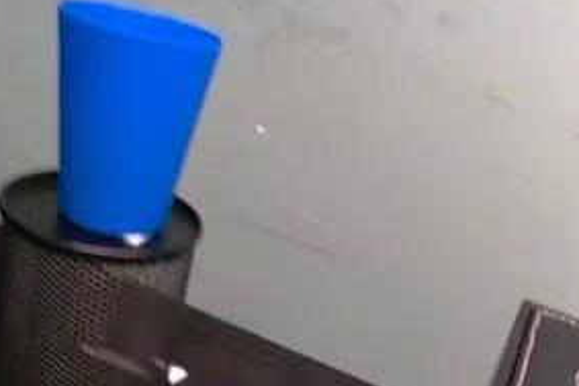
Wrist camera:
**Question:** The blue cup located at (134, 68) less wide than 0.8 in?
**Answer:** no

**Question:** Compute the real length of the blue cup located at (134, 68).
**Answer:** about 9.3 cm

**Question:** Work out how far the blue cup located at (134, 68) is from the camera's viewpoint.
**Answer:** about 28.4 cm

